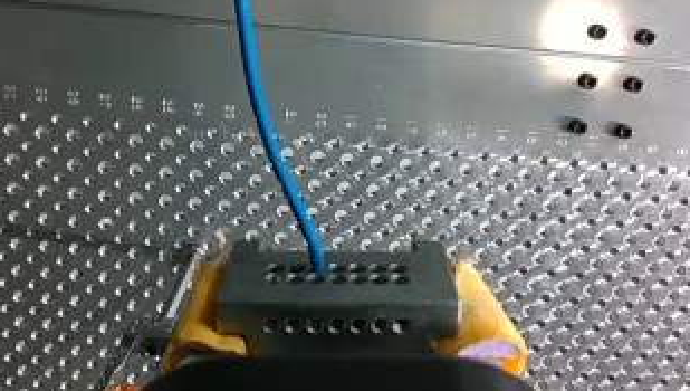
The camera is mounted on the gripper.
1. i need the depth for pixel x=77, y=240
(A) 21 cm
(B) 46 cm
B
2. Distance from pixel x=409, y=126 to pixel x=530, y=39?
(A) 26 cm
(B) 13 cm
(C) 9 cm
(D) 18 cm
C
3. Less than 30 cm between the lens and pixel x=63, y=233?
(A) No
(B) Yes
A
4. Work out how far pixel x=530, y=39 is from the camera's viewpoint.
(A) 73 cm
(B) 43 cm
B
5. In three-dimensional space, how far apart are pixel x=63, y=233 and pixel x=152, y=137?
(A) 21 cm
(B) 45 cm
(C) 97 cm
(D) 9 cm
D
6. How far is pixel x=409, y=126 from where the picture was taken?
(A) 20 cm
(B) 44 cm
B
